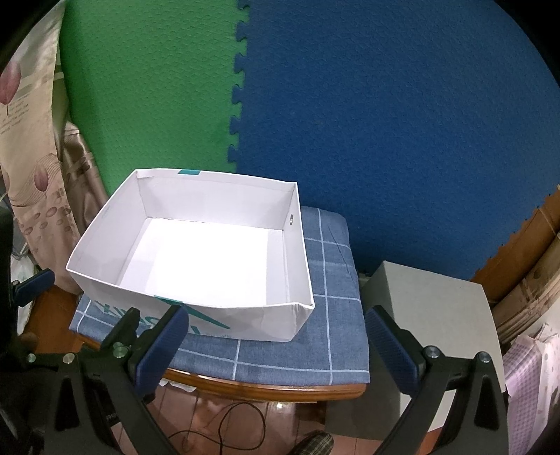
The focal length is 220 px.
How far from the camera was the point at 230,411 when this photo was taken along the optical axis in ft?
1.774

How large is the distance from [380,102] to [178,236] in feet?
1.542

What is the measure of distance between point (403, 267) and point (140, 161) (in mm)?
766

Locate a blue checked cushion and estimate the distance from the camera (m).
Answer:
(326, 315), 0.317 m

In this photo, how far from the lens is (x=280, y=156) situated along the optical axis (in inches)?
18.04

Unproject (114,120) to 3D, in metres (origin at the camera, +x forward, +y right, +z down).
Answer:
(0.414, -0.472, -0.354)

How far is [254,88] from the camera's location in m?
0.353

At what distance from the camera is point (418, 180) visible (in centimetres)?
42.7

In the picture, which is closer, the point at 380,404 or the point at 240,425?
the point at 380,404

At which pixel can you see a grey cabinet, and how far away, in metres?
[434,336], 0.345 metres

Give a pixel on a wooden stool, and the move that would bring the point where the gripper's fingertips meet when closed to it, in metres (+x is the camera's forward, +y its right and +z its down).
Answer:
(266, 387), offset (0.101, -0.015, 0.148)

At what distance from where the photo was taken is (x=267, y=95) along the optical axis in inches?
14.23

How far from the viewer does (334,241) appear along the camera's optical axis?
434mm

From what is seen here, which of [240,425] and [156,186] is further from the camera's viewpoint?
[240,425]

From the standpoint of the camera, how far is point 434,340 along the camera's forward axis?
0.337 m

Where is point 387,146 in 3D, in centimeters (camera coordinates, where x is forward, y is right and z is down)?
(39.1, 23.9, -20.9)

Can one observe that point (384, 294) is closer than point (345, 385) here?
No

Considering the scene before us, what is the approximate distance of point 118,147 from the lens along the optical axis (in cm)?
47.2

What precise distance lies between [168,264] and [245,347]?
0.185m

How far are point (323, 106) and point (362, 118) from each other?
82mm

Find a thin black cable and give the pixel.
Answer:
(224, 427)
